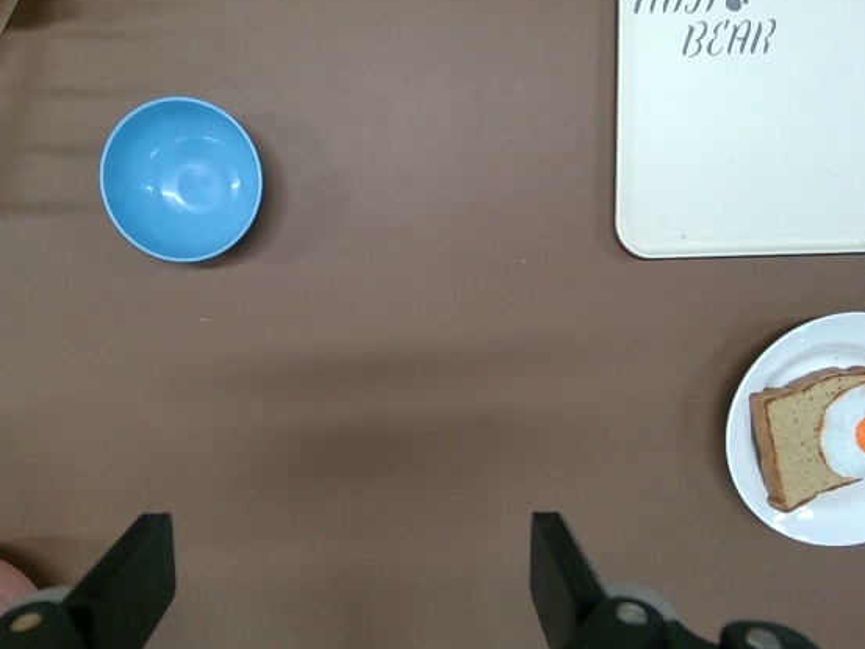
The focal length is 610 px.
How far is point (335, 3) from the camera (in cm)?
53.3
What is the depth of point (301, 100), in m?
0.542
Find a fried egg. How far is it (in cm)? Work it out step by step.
Location: (854, 421)
Edge pixels: (854, 387), (854, 477)
Span in the image = 477 - 387 = 90 px
True span ~ 8.7 cm
Distance = focal length * true span / span in the image = 610 * 8.7 / 90 = 59.0 cm
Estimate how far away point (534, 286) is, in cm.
56.4
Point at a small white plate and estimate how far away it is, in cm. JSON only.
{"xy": [848, 515], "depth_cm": 57.8}
